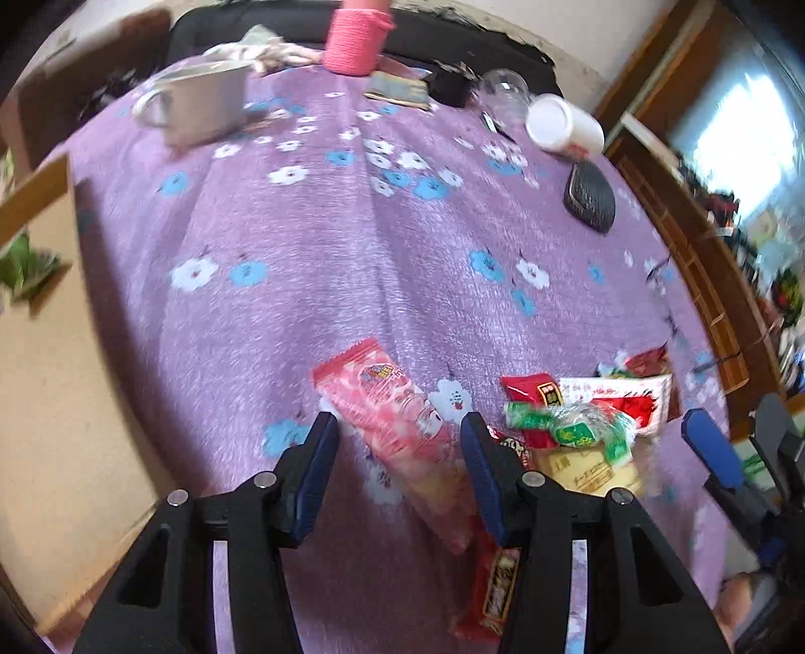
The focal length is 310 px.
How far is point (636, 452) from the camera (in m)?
0.131
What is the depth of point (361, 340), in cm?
14.5
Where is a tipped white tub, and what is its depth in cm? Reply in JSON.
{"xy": [563, 126], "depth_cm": 29.9}
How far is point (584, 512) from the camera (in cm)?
6.4
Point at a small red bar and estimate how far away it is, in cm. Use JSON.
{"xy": [495, 594], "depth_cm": 9.0}
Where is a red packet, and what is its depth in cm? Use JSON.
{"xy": [534, 392], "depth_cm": 14.6}
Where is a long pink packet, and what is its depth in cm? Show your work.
Pixel: (402, 433)
Endpoints: (383, 465), (440, 417)
Size in pixels = √((440 - 383)² + (465 - 417)²) = 75 px
Real size ≈ 3.2 cm
Distance from the camera = focal length × real size / size in pixels = 310 × 3.2 / 75 = 13.2 cm
